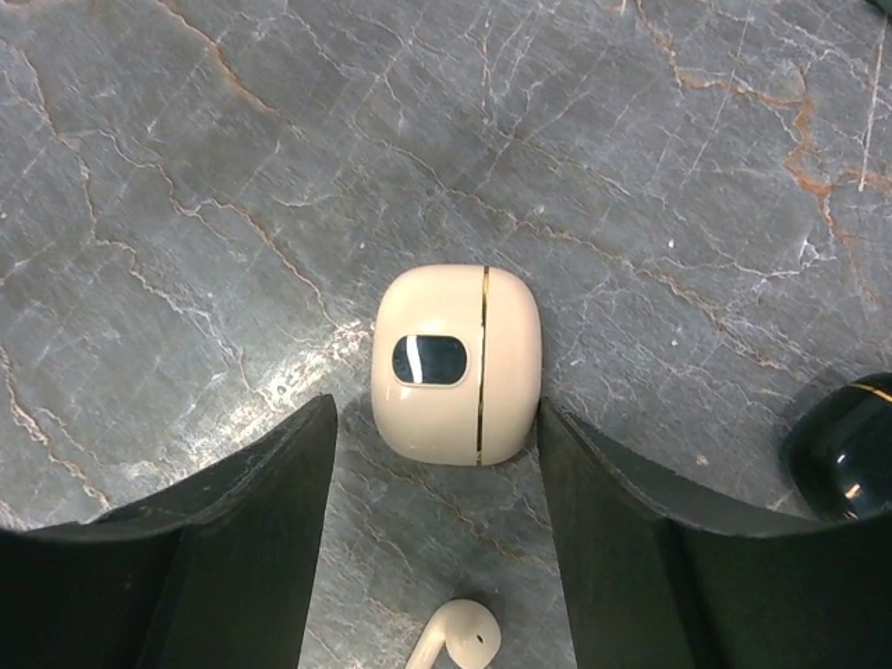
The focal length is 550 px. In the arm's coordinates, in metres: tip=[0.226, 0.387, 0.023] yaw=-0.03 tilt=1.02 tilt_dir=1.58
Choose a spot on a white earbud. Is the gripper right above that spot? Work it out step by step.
White earbud: pixel (453, 644)
Spot straight below the gripper: (436, 411)
Gap right in the picture: about 0.004 m
Gap up in the picture: about -0.060 m
Picture right, in the arm's axes = (cos(yaw), sin(yaw)) = (cos(-0.03), sin(-0.03)) = (1.000, -0.030)
Picture up, in the arm's axes = (-sin(yaw), cos(yaw)) = (0.030, 1.000)
Move = gap right * picture right + gap up * picture up = 0.004 * (1.000, -0.030) + (-0.060) * (0.030, 1.000) = (0.002, -0.060) m
Goal = tip + move = (0.226, 0.387) + (0.002, -0.060) = (0.228, 0.327) m
Length of the move = sqrt(0.002^2 + (-0.060)^2) = 0.060 m
Lined up (within 0.02 m)? 0.060 >= 0.02, so no
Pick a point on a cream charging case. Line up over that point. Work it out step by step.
Cream charging case: pixel (456, 365)
Spot straight below the gripper: (436, 411)
Gap right in the picture: about 0.006 m
Gap up in the picture: about 0.011 m
Picture right, in the arm's axes = (cos(yaw), sin(yaw)) = (cos(-0.03), sin(-0.03)) = (1.000, -0.030)
Picture up, in the arm's axes = (-sin(yaw), cos(yaw)) = (0.030, 1.000)
Move = gap right * picture right + gap up * picture up = 0.006 * (1.000, -0.030) + 0.011 * (0.030, 1.000) = (0.006, 0.011) m
Goal = tip + move = (0.226, 0.387) + (0.006, 0.011) = (0.232, 0.398) m
Length of the move = sqrt(0.006^2 + 0.011^2) = 0.013 m
Already lined up (within 0.02 m)? 0.013 < 0.02, so yes
